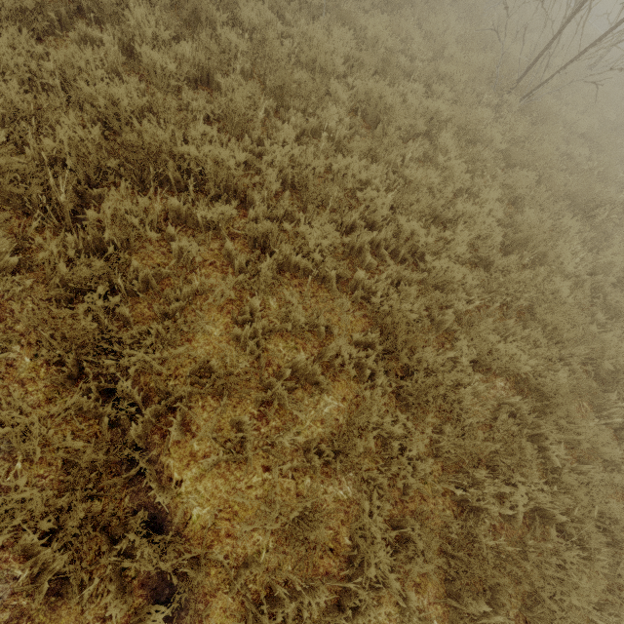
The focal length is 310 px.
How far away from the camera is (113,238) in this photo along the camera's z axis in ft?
9.41

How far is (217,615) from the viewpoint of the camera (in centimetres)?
227

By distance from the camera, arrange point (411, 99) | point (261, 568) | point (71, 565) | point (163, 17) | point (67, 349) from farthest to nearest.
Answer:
1. point (411, 99)
2. point (163, 17)
3. point (67, 349)
4. point (261, 568)
5. point (71, 565)

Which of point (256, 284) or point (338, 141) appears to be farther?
point (338, 141)

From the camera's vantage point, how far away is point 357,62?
20.1ft

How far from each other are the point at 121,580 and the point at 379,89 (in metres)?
6.98

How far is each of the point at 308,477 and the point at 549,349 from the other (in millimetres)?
3590

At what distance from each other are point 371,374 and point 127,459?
2.38 meters

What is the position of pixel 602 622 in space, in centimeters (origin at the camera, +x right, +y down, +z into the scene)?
(263, 281, 283)

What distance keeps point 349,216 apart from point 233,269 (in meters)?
1.63

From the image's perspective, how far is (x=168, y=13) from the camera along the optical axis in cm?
495

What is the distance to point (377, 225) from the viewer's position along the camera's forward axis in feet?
14.5

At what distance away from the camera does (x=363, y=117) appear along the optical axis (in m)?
5.95

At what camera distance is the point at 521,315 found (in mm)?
4895

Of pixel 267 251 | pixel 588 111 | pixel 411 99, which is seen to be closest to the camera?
pixel 267 251

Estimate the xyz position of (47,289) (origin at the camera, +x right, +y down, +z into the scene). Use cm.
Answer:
(-241, -21, 284)

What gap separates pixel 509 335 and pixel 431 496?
2586mm

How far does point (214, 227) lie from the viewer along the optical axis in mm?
3664

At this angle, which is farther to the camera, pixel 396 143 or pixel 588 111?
pixel 588 111

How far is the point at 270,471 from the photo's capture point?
2.79 meters

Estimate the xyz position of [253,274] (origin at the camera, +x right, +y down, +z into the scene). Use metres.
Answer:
(-0.69, -0.44, 3.64)

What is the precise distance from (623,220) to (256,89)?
7.92m
